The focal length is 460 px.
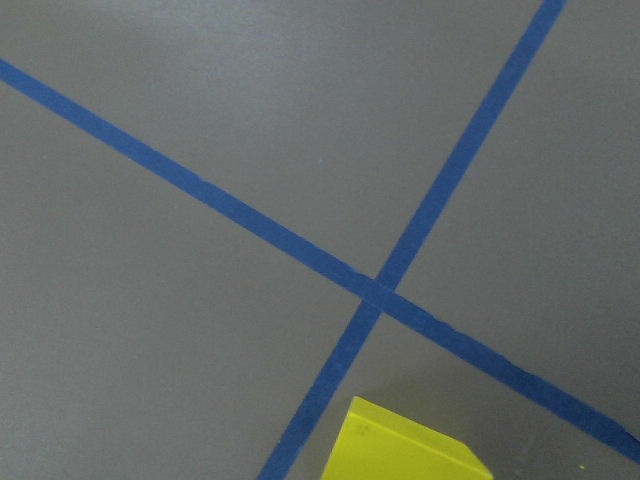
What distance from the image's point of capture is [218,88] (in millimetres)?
236

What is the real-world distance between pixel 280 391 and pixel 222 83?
0.153 metres

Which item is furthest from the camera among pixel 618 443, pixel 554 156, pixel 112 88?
pixel 112 88

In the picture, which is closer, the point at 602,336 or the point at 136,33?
the point at 602,336

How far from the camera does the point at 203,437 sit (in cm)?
20.3

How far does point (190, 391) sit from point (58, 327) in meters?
0.072

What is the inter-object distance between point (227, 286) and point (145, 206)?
0.191 feet

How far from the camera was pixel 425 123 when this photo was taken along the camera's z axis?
220 mm

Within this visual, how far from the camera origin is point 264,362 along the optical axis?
8.13 inches

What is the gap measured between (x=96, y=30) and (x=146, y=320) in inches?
6.30

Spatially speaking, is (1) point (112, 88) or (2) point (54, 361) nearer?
(2) point (54, 361)

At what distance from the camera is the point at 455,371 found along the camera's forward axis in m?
0.197

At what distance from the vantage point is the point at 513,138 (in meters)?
0.215

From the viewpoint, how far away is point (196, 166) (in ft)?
0.750

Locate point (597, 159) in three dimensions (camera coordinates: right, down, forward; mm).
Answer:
(125, -37, 209)

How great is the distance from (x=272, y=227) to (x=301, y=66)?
8.4 centimetres

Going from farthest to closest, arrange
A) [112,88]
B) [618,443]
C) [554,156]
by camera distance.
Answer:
[112,88] → [554,156] → [618,443]

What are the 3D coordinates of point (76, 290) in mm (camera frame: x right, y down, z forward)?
(-117, 23, 222)

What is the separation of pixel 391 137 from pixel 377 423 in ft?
0.427

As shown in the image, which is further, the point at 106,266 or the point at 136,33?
the point at 136,33

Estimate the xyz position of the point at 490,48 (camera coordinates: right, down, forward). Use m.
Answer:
(0.082, -0.094, 0.224)

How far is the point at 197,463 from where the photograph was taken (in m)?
0.201

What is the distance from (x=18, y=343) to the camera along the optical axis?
0.220m
